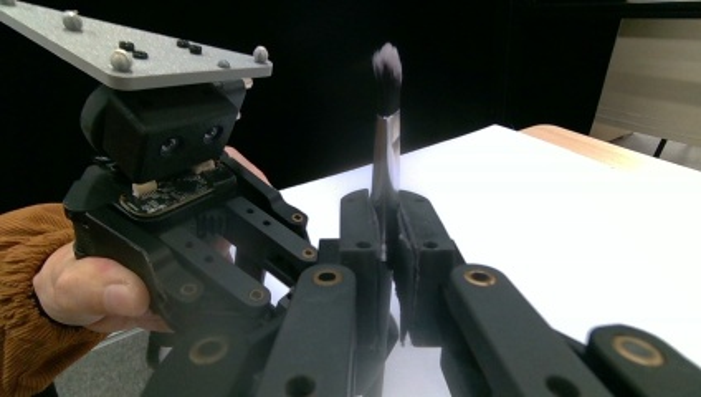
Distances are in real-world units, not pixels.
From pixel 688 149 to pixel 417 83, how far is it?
1.351 m

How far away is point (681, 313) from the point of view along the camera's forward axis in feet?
0.805

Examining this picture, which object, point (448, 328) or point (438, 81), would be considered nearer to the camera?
point (448, 328)

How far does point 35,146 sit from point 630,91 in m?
1.881

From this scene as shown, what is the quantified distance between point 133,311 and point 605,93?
181.0cm

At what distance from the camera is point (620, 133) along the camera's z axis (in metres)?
1.774

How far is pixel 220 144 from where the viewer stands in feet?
0.490

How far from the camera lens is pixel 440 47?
1203 mm

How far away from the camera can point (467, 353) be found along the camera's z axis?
0.219 ft

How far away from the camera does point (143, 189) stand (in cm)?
13.5

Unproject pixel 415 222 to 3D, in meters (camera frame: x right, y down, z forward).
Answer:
(0.016, 0.006, 0.086)

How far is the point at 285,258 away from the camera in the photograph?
15.7 cm

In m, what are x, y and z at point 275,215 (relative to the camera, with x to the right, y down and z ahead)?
(-0.035, 0.008, 0.167)

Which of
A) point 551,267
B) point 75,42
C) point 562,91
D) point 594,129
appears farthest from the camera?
point 594,129

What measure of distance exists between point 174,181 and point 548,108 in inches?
56.43

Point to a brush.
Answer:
(384, 124)

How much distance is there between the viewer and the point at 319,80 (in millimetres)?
1044

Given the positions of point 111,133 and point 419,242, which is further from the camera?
point 111,133
